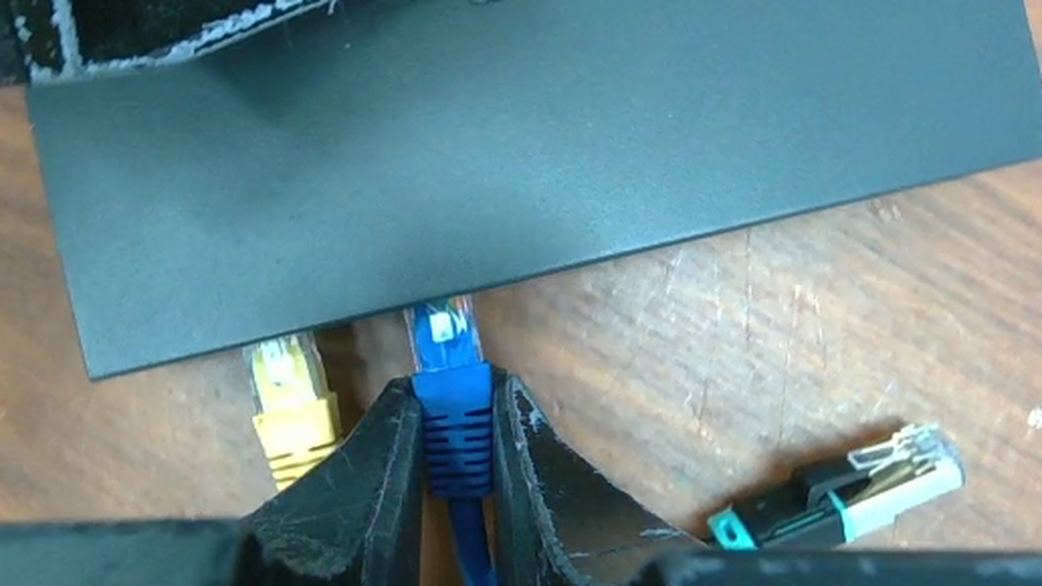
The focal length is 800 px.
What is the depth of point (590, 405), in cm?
15.1
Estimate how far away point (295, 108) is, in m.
0.13
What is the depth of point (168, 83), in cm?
12.9
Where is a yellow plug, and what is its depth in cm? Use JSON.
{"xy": [297, 423], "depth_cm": 13.8}
